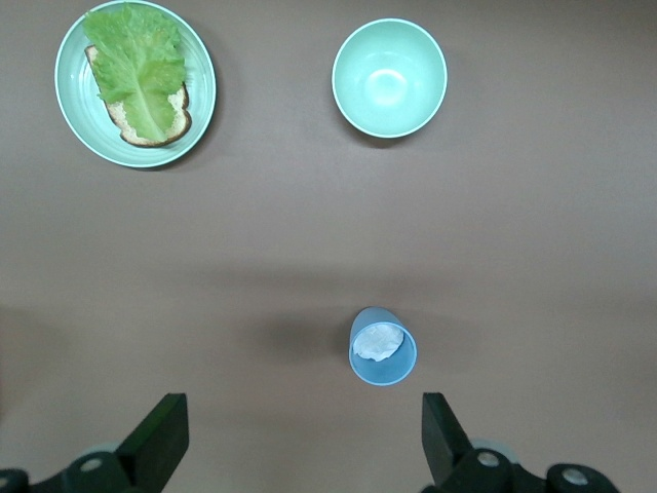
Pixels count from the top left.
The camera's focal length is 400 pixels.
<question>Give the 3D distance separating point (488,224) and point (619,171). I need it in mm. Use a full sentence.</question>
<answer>Measured point to point, point (488,224) and point (619,171) are 188 millimetres apart.</answer>
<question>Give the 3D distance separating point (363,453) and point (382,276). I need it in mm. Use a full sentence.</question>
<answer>Measured point to point, point (363,453) and point (382,276) are 272 millimetres apart.</answer>
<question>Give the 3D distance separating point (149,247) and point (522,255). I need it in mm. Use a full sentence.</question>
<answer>Measured point to point, point (149,247) and point (522,255) are 513 millimetres apart.</answer>
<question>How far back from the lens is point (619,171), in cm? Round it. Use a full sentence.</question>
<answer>The depth of point (619,171) is 53 centimetres.</answer>
